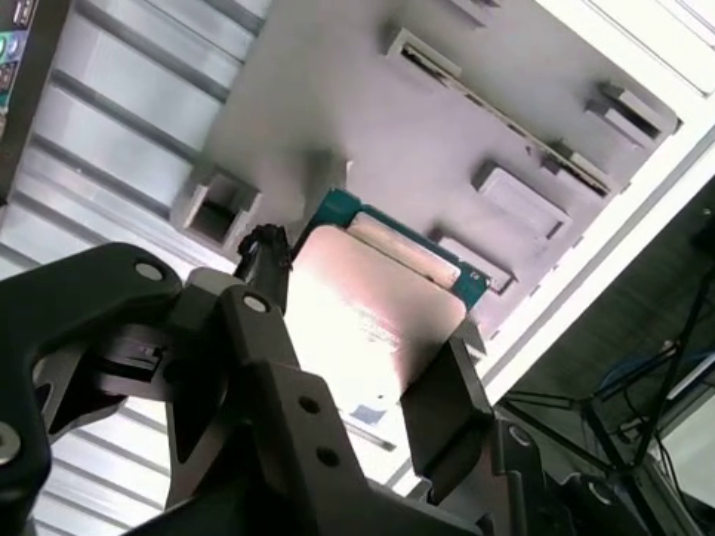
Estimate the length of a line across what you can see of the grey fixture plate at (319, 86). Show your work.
True size ≈ 21.7 cm
Edge pixels: (256, 43), (599, 212)
Size in the image = √((599 − 256)² + (212 − 43)²) = 382 px
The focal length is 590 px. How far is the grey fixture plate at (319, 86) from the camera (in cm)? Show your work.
Distance = focal length × true size / size in the image = 590 × 21.7 / 382 = 33.5 cm
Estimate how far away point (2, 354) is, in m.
0.08
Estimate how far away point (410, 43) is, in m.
0.28
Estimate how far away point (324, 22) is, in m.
0.30
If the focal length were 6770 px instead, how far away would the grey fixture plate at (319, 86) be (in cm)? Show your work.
Distance = focal length × true size / size in the image = 6770 × 21.7 / 382 = 384.6 cm
